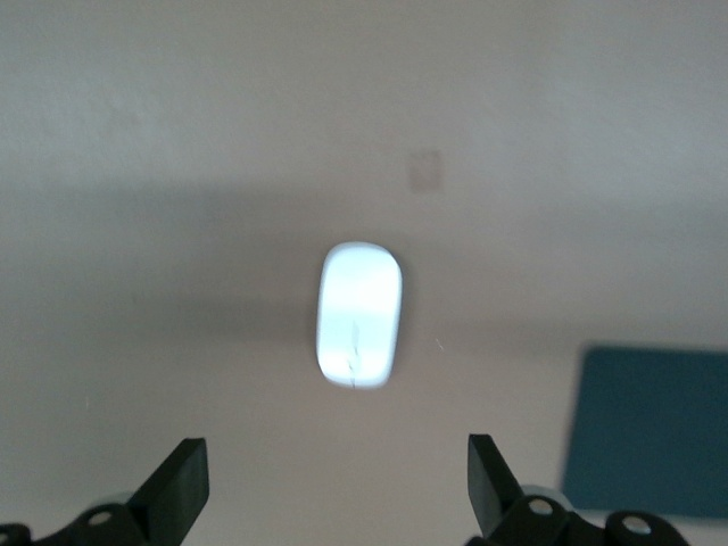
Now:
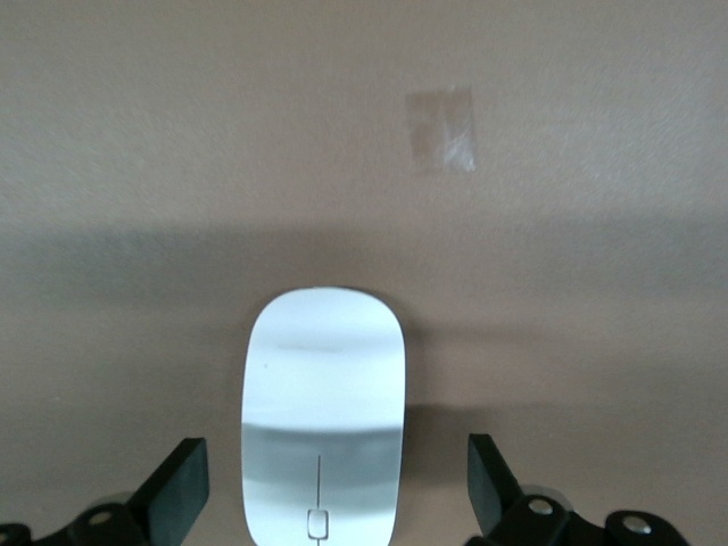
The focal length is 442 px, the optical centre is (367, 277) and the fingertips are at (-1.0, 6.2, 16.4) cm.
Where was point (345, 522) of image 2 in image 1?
[367, 353]
